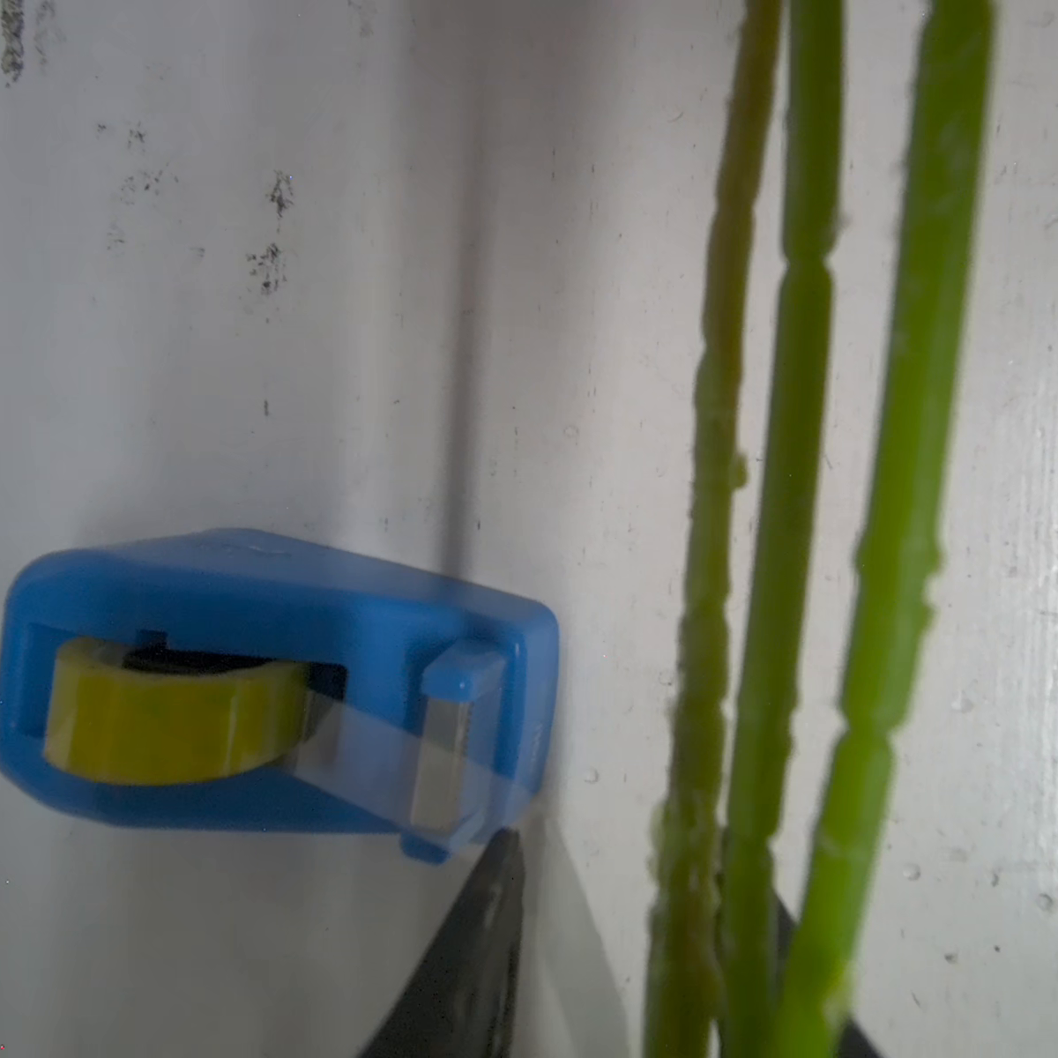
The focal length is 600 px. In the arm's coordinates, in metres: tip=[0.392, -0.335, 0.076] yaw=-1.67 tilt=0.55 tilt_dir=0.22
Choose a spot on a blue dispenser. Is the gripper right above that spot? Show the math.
Blue dispenser: at (280, 587)
Going straight down, the gripper lands at: (655, 737)
Gap right in the image ≈ -0.078 m
Gap up in the image ≈ 0.037 m
Image right, in the arm's axes = (cos(yaw), sin(yaw)) = (cos(-1.67), sin(-1.67)) = (-0.099, -0.995)
Image up, in the arm's axes = (-sin(yaw), cos(yaw)) = (0.995, -0.099)
Move = gap right * image right + gap up * image up = -0.078 * (-0.099, -0.995) + 0.037 * (0.995, -0.099) = (0.045, 0.074) m
Goal = tip + move = (0.392, -0.335) + (0.045, 0.074) = (0.437, -0.261) m
Length of the move = sqrt(0.045^2 + 0.074^2) = 0.087 m
Lined up (within 0.02 m)? 0.087 >= 0.02, so no
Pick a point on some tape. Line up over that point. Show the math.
Tape: at (172, 724)
Going straight down, the gripper lands at: (655, 737)
Gap right in the image ≈ -0.084 m
Gap up in the image ≈ 0.015 m
Image right, in the arm's axes = (cos(yaw), sin(yaw)) = (cos(-1.67), sin(-1.67)) = (-0.099, -0.995)
Image up, in the arm's axes = (-sin(yaw), cos(yaw)) = (0.995, -0.099)
Move = gap right * image right + gap up * image up = -0.084 * (-0.099, -0.995) + 0.015 * (0.995, -0.099) = (0.023, 0.082) m
Goal = tip + move = (0.392, -0.335) + (0.023, 0.082) = (0.415, -0.253) m
Length of the move = sqrt(0.023^2 + 0.082^2) = 0.085 m
Already lined up (within 0.02 m)? 0.085 >= 0.02, so no
